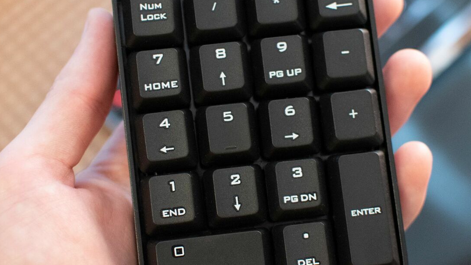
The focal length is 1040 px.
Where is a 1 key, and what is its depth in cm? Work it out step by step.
Position in the image: (172, 203)
Endpoints: (144, 210), (201, 195)
Size in the image = sqrt((201 - 144)^2 + (210 - 195)^2) = 59 px
Actual size: about 1.8 cm
Depth = focal length * actual size / size in the image = 1040 * 1.8 / 59 = 31.7 cm
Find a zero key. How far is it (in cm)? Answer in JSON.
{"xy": [208, 264], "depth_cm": 31.3}
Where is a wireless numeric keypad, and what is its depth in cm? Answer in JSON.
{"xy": [253, 99], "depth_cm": 32.5}
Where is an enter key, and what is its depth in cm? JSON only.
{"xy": [363, 214], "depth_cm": 31.6}
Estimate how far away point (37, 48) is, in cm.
40.4
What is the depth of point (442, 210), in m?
0.37
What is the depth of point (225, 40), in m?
0.33
